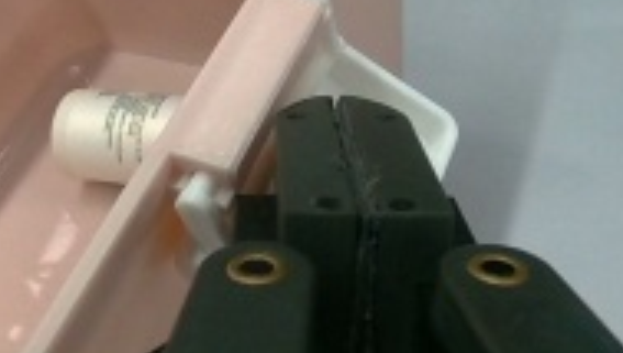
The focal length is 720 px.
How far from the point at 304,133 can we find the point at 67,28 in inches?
8.34

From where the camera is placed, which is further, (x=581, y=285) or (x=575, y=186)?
(x=575, y=186)

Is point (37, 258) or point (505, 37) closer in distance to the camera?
point (37, 258)

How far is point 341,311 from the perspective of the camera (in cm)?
8.4

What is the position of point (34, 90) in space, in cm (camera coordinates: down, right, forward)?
(-3.4, -10.9, 27.8)

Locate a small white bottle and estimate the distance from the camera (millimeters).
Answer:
[107,136], 228 millimeters

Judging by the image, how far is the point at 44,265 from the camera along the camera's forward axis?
0.232 metres

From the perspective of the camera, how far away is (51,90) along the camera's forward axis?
0.279 metres

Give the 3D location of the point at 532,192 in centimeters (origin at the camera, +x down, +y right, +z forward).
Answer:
(0.5, 7.0, 23.0)

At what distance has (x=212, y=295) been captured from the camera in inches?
2.76

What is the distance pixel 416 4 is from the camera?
0.288 m

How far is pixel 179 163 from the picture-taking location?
0.302ft

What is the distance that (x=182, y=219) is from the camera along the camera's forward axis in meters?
0.092

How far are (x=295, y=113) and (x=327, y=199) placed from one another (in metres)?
0.021

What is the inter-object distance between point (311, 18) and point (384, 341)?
1.84 inches

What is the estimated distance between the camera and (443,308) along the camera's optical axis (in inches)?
2.92

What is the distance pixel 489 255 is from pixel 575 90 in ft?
0.636

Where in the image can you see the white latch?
(400, 107)

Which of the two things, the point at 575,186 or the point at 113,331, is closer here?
the point at 113,331
